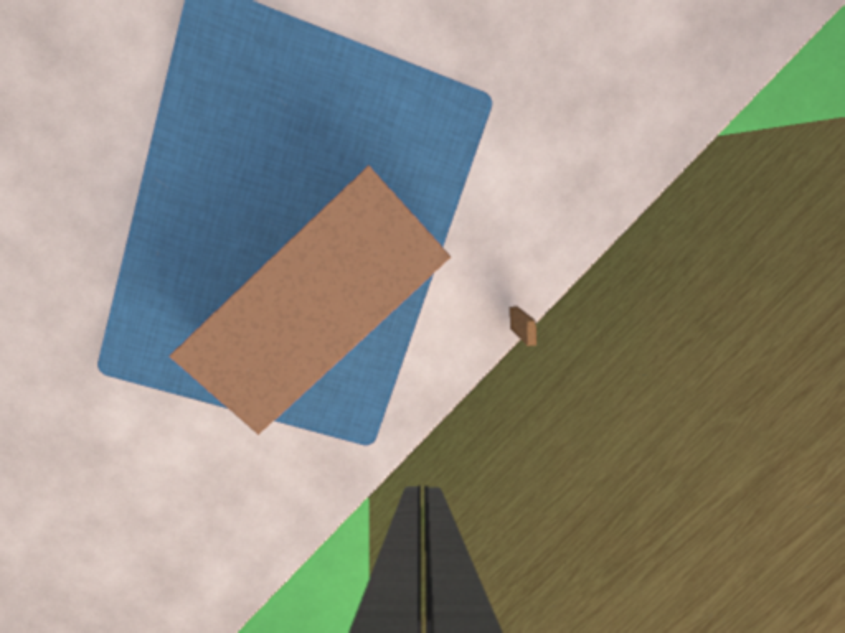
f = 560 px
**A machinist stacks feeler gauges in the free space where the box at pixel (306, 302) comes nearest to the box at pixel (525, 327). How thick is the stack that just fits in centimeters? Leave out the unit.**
7.6

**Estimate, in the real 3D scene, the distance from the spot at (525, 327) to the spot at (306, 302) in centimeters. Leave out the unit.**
16.0

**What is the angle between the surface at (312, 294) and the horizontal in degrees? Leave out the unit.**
0

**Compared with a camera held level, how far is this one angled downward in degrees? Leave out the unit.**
76

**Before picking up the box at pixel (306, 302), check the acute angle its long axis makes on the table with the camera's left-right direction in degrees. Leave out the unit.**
42

